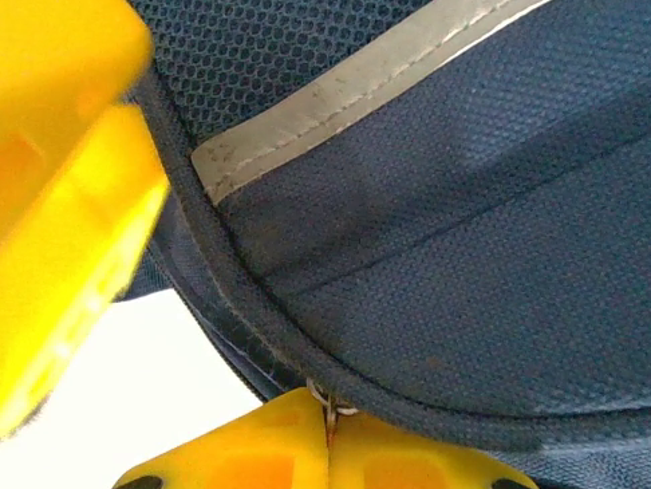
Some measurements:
[request] what is distance of the spot at [579, 295] to the camera
A. 5.9 inches
B. 12.7 inches
C. 2.8 inches
[reply] C
[request] what is distance of the spot at [197, 228] to the camera
A. 3.7 inches
B. 0.6 inches
C. 1.1 inches
D. 2.0 inches
[reply] A
[request] what is distance of the spot at [3, 295] to the camera
A. 1.5 inches
B. 0.9 inches
C. 2.3 inches
D. 3.7 inches
[reply] D
[request] what is distance of the spot at [284, 44] to the camera
A. 1.3 inches
B. 3.6 inches
C. 5.9 inches
D. 2.2 inches
[reply] B
